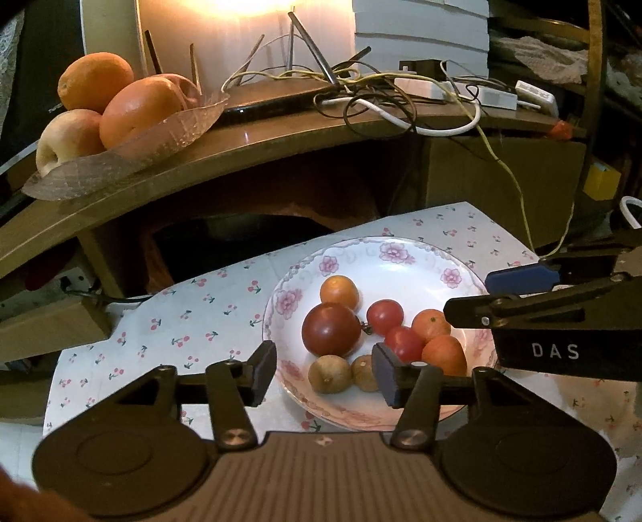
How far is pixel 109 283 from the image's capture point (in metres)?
0.28

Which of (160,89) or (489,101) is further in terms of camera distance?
(489,101)

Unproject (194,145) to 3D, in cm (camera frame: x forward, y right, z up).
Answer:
(27.0, -13.5, 13.8)

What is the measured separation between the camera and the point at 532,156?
1.215 feet

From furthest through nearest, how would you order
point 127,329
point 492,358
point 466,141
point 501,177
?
point 501,177, point 466,141, point 127,329, point 492,358

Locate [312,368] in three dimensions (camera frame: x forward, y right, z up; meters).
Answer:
(0.195, -0.007, -0.061)

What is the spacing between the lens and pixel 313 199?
37.3cm

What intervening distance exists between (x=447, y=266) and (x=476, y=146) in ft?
0.68

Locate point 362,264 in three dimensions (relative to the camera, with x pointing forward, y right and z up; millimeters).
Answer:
(286, 38, 14)

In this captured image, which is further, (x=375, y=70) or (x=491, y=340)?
(x=375, y=70)

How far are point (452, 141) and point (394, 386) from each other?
339mm

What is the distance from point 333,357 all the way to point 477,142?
33.6 centimetres

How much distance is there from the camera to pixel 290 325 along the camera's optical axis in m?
0.24

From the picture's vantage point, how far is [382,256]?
28.4 centimetres

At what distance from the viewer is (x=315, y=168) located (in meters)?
0.41

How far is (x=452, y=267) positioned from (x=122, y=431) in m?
0.26

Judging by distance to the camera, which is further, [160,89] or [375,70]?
[375,70]

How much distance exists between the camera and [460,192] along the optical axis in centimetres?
38.0

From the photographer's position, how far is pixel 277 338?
8.70 inches

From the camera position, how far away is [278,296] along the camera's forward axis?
24.6cm

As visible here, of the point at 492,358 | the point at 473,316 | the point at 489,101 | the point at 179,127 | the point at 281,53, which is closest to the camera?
the point at 473,316

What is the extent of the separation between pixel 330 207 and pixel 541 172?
38.2cm

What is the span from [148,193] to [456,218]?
0.35 metres
